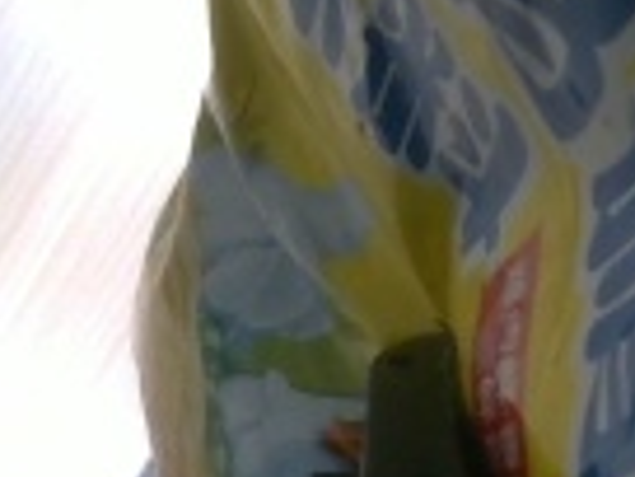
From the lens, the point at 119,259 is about thirty-eight centimetres away.
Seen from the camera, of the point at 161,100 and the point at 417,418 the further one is the point at 161,100.
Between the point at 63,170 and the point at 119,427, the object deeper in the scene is the point at 119,427.
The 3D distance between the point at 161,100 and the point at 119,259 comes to six centimetres.
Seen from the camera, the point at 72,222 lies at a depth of thirty-five centimetres.
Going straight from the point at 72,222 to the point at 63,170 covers two centimetres.
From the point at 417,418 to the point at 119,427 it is thirty-seven centimetres.
